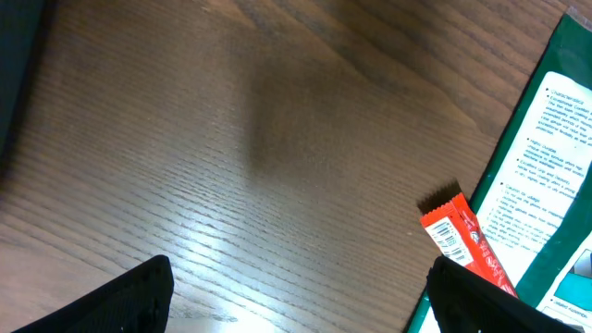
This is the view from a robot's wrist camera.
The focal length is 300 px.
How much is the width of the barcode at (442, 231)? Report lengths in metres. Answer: 0.015 m.
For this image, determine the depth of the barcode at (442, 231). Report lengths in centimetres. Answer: 19.1 cm.
